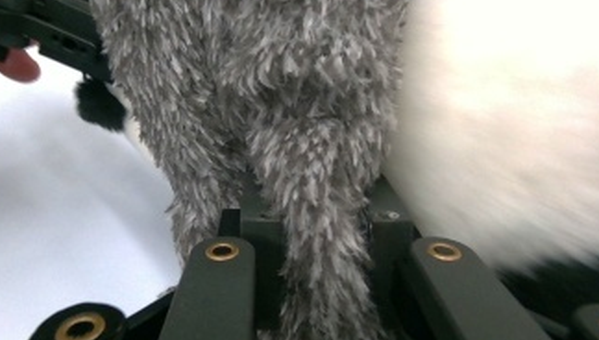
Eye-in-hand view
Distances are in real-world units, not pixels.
Query: What distance is there between pixel (396, 167) and pixel (233, 182)?
Result: 4 cm
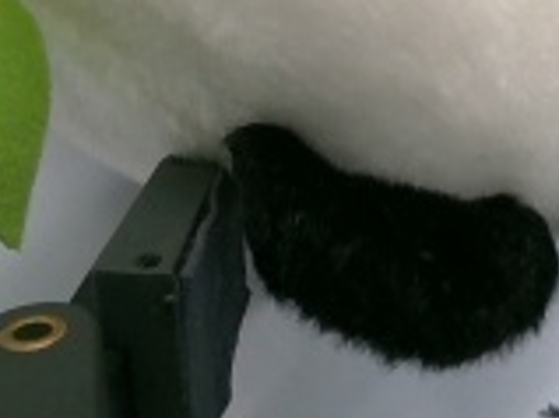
Query: What distance is there between pixel (107, 307) and pixel (476, 282)?
Result: 5 cm
